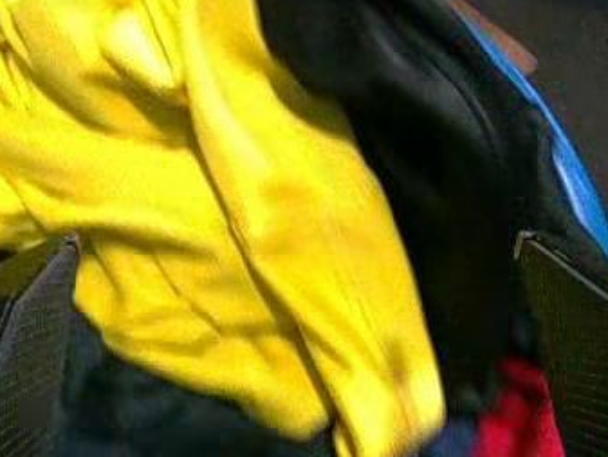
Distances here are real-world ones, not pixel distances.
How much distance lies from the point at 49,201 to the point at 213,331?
0.057 meters

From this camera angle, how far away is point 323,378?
0.190 m

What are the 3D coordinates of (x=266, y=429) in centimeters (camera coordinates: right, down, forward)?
(-1.1, 5.3, 20.0)

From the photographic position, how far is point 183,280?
0.194 metres

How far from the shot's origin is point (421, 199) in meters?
0.197

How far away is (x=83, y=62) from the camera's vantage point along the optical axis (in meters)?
0.182

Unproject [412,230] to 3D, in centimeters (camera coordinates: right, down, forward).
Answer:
(2.9, 0.0, 20.5)

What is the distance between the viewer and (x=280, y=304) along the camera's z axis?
0.191 meters

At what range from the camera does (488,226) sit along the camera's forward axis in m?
0.192

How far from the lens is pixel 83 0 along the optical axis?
181mm

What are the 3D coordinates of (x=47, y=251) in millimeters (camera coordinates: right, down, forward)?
(-36, 3, 101)

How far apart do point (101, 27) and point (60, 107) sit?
0.027m

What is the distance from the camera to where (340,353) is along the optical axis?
0.188 m

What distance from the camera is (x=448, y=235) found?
0.659 feet

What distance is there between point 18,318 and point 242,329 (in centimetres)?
11.4

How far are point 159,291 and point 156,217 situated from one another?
0.022 meters

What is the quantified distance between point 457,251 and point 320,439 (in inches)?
2.42

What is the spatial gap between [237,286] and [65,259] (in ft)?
0.294
